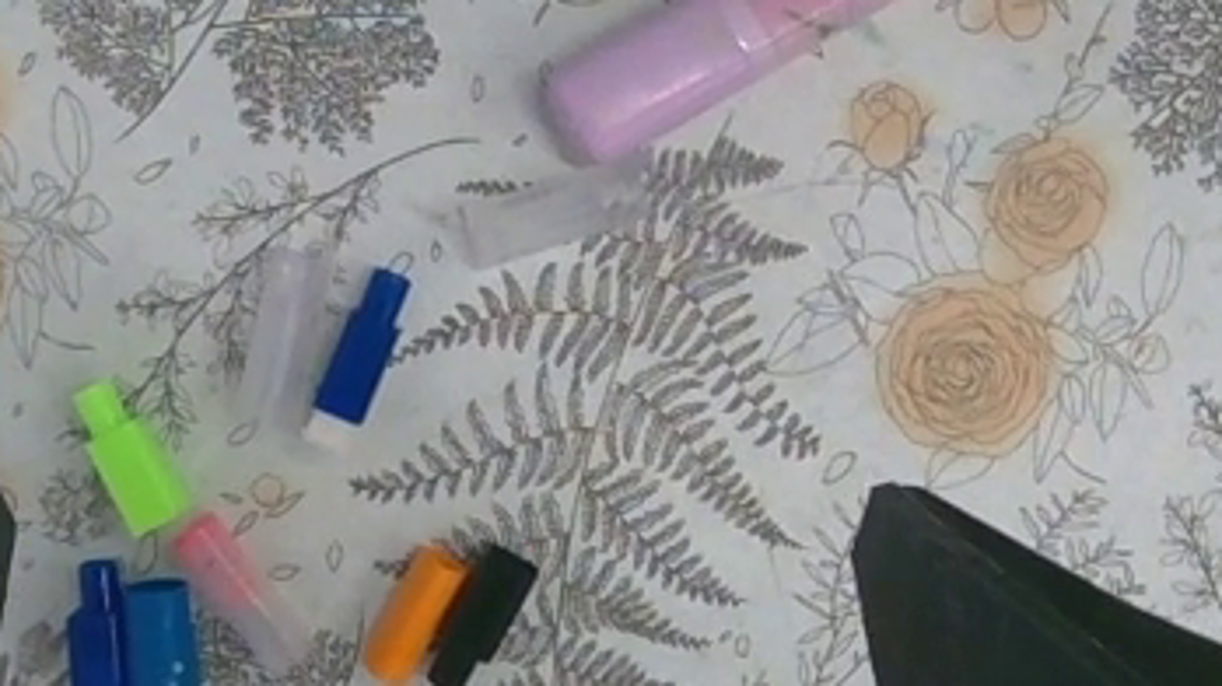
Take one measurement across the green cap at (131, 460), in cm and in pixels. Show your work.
Actual size ≈ 3.6 cm
Endpoints: (92, 385), (167, 527)
Size in pixels = √((167 - 92)² + (527 - 385)²) = 161 px
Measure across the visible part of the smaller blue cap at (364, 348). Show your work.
Actual size ≈ 3.4 cm
Endpoints: (336, 415), (396, 274)
Size in pixels = √((396 - 336)² + (415 - 274)²) = 153 px
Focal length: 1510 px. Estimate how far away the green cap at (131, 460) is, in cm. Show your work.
Distance from the camera = focal length · actual size / size in pixels = 1510 · 3.6 / 161 = 33.8 cm
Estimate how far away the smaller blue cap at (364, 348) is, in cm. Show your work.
Distance from the camera = focal length · actual size / size in pixels = 1510 · 3.4 / 153 = 33.6 cm
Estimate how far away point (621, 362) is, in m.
0.340
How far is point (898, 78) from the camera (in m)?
0.334
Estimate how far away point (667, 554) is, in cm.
34.3
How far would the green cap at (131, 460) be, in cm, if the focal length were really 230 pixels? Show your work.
Distance from the camera = focal length · actual size / size in pixels = 230 · 3.6 / 161 = 5.1 cm
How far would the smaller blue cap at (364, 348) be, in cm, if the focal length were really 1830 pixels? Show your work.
Distance from the camera = focal length · actual size / size in pixels = 1830 · 3.4 / 153 = 40.7 cm
